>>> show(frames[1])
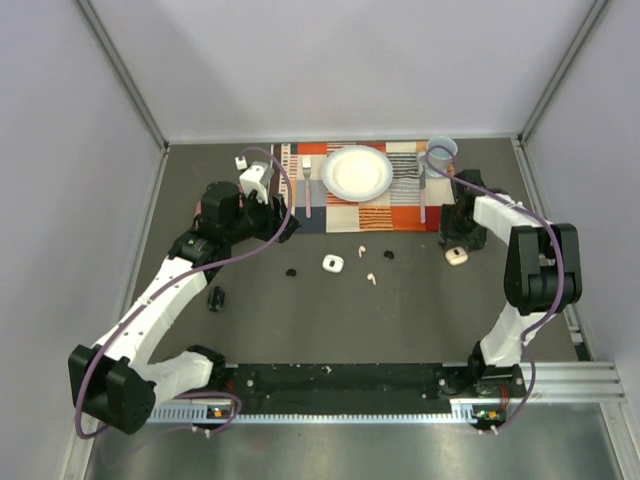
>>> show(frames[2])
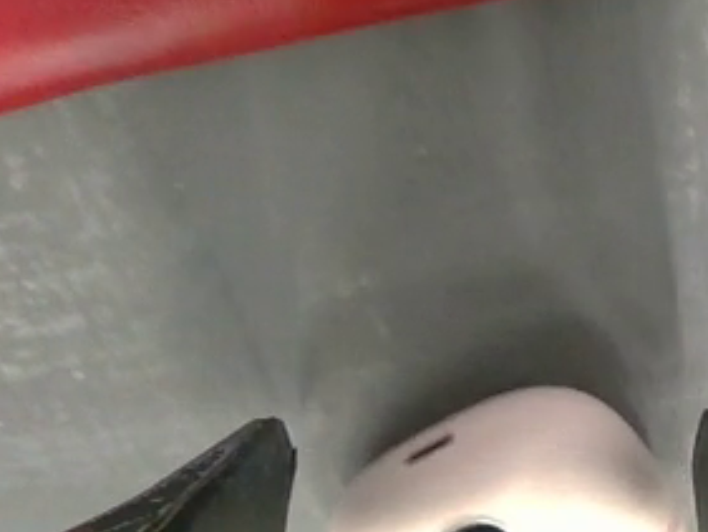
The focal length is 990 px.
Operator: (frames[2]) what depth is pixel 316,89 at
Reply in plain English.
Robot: The range from the camera to pixel 316,89 is 13.3 centimetres.
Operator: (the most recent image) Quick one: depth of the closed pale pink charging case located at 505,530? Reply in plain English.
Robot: The depth at the closed pale pink charging case located at 505,530 is 14.0 centimetres.
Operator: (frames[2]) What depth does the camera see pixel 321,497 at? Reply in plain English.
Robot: Pixel 321,497 lies at roughly 17.0 centimetres from the camera.
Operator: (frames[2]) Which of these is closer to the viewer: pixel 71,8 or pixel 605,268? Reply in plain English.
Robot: Looking at pixel 71,8 and pixel 605,268, the camera sits closer to pixel 71,8.
